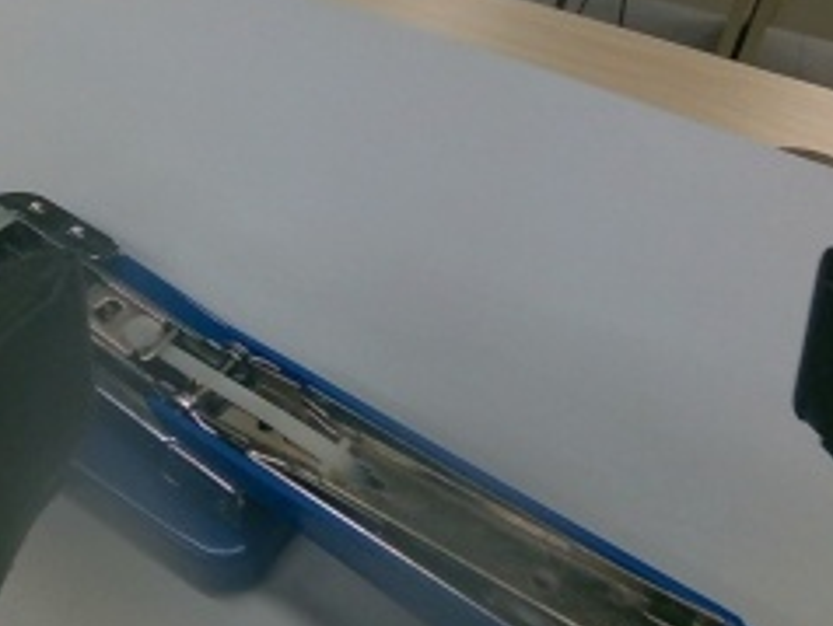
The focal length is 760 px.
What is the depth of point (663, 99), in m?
0.341
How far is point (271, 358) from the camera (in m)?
0.160
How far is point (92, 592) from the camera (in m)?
0.154
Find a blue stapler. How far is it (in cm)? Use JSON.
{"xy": [236, 456], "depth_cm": 14.4}
